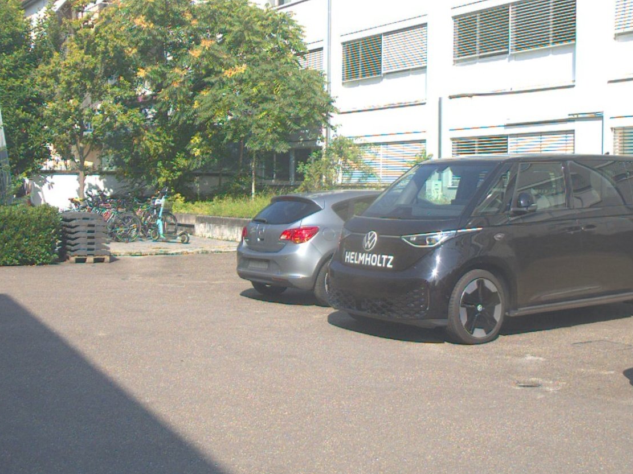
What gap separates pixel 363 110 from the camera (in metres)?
28.1

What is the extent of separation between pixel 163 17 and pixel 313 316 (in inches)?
737

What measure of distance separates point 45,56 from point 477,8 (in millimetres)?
15016

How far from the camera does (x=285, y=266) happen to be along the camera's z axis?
11939 mm

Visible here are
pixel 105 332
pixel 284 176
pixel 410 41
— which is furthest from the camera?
pixel 284 176

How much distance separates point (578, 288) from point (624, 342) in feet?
2.85

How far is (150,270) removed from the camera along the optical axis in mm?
17272

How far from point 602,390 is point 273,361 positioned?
108 inches

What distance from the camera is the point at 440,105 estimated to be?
82.2 feet

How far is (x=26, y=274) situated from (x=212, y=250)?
589 centimetres

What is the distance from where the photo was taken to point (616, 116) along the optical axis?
796 inches

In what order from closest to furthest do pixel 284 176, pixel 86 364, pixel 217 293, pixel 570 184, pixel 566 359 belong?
1. pixel 86 364
2. pixel 566 359
3. pixel 570 184
4. pixel 217 293
5. pixel 284 176

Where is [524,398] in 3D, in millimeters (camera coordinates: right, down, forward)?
(1596, 1179, 7254)

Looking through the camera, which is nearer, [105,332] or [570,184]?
[105,332]

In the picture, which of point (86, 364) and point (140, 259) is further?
point (140, 259)

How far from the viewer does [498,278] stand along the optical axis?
9647 millimetres

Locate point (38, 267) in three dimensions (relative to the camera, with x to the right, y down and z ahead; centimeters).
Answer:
(-531, 55, 1731)

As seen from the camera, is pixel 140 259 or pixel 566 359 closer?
pixel 566 359

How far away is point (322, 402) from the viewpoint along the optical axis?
22.4ft

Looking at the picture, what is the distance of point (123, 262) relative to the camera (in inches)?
741

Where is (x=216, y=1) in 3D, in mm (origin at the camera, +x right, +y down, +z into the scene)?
(-3149, -7105, 28721)

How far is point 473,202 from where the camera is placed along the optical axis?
962cm

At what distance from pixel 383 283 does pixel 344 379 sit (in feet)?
7.28
